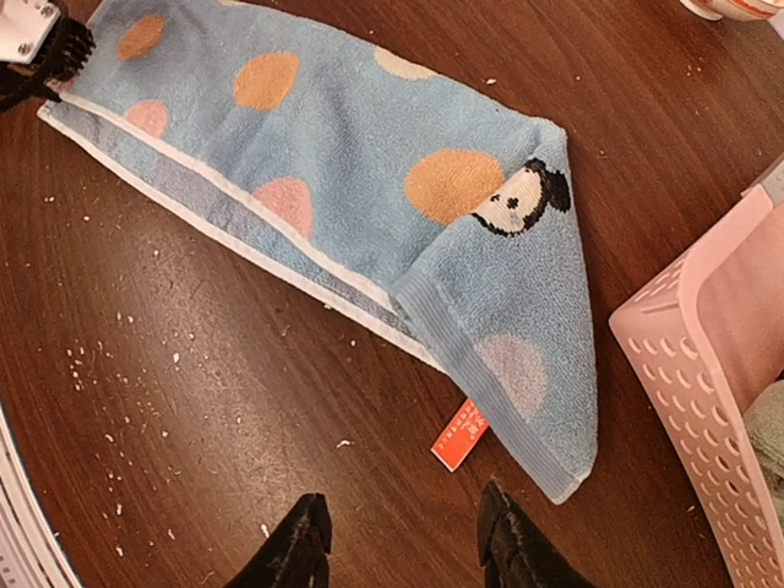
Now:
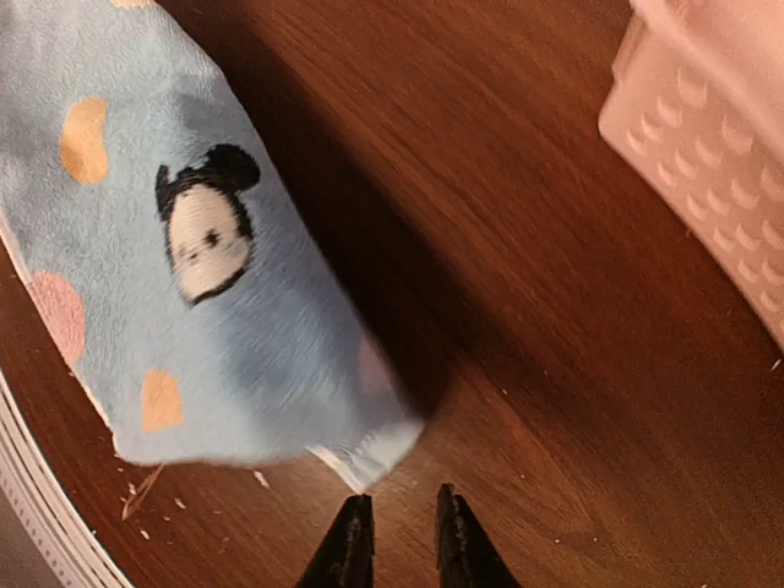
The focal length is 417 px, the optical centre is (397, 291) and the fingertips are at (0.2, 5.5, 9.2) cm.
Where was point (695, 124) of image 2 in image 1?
[680, 363]
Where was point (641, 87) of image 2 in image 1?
[654, 327]
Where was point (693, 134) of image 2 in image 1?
[677, 366]
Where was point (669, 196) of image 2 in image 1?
[644, 383]
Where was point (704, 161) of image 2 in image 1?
[679, 381]
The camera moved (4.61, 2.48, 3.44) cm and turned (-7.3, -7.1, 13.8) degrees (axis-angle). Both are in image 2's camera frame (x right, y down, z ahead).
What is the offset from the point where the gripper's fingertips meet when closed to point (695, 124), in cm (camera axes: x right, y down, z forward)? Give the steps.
In image 1: (680, 363)
Lens distortion: too large to triangulate
Depth: about 7.8 cm
Right of the camera: about 7.3 cm
Down from the camera: about -4.1 cm
From the fingertips = (right, down, depth) - fingertips = (7.3, -4.1, 7.8) - (0.2, 5.5, 9.2) = (7.1, -9.6, -1.4) cm
Would the fingertips close on that exact spot? no
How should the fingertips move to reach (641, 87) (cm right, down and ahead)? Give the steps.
In image 1: (654, 327)
Lens distortion: too large to triangulate
Depth: about 8.6 cm
Right of the camera: about 6.3 cm
Down from the camera: about -5.3 cm
From the fingertips = (right, down, depth) - fingertips = (6.3, -5.3, 8.6) - (0.2, 5.5, 9.2) = (6.1, -10.8, -0.6) cm
Would the fingertips close on that exact spot? no
